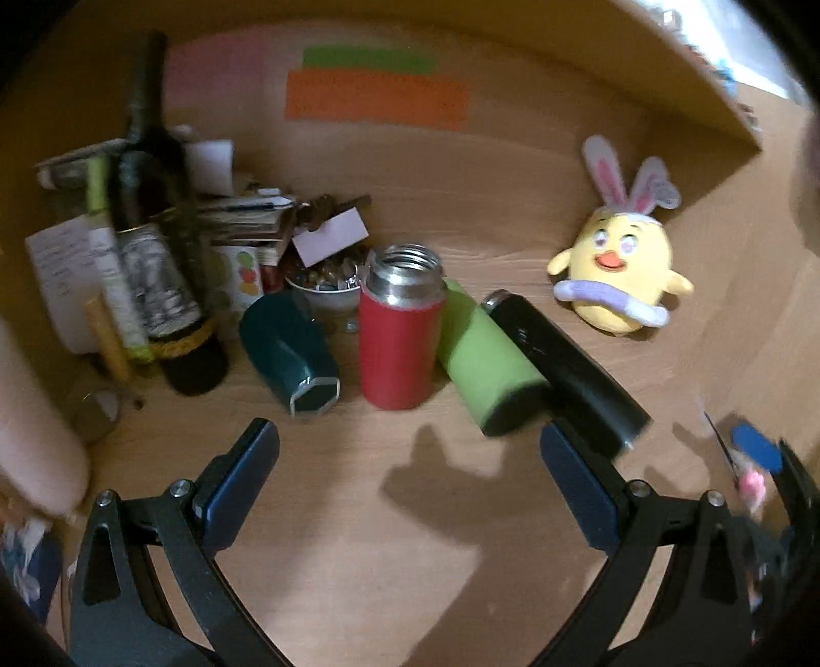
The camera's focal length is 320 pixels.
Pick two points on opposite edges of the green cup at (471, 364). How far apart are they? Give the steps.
Actual size ≈ 5.9 cm
Opposite edges: (453, 381), (506, 335)
Apparent size = √((506 - 453)² + (381 - 335)²) = 70 px
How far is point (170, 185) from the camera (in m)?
0.148
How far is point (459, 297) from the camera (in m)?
0.307
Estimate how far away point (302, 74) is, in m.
0.245
